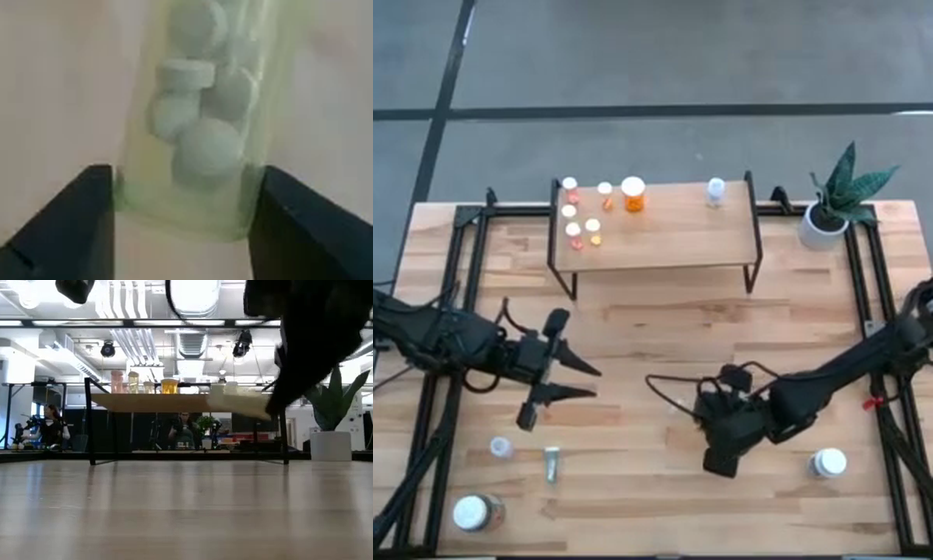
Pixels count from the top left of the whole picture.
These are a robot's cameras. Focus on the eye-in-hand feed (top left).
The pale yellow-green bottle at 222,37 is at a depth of 9.5 centimetres.
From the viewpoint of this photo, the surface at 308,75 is 17.5 centimetres away.
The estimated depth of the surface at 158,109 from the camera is 10.1 centimetres.
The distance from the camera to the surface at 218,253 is 16.7 centimetres.
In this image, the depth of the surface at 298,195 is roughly 9.5 centimetres.
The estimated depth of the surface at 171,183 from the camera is 10.3 centimetres.
